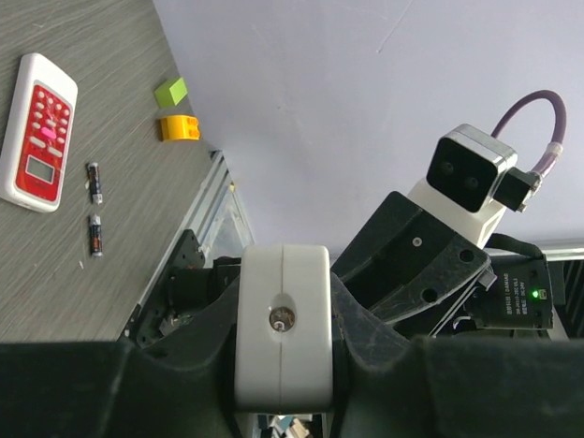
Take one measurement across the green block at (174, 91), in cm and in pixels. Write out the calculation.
Actual span ≈ 4.6 cm
Edge pixels: (155, 98), (186, 88)
Span in pixels = √((186 − 155)² + (98 − 88)²) = 33 px
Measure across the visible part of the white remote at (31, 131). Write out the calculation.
Actual span ≈ 5.1 cm
Edge pixels: (7, 126), (69, 139)
Span in pixels = √((69 − 7)² + (139 − 126)²) = 63 px
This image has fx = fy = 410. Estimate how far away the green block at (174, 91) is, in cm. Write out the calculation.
Distance = focal length × actual span / span in pixels = 410 × 4.6 / 33 = 57.2 cm
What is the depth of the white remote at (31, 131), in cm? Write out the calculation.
Distance = focal length × actual span / span in pixels = 410 × 5.1 / 63 = 33.2 cm
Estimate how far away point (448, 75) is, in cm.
62.1
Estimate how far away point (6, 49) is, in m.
0.334
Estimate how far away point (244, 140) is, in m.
0.734
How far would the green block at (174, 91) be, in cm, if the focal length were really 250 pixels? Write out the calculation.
Distance = focal length × actual span / span in pixels = 250 × 4.6 / 33 = 34.8 cm
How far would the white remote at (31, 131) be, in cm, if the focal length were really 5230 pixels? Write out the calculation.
Distance = focal length × actual span / span in pixels = 5230 × 5.1 / 63 = 423.4 cm
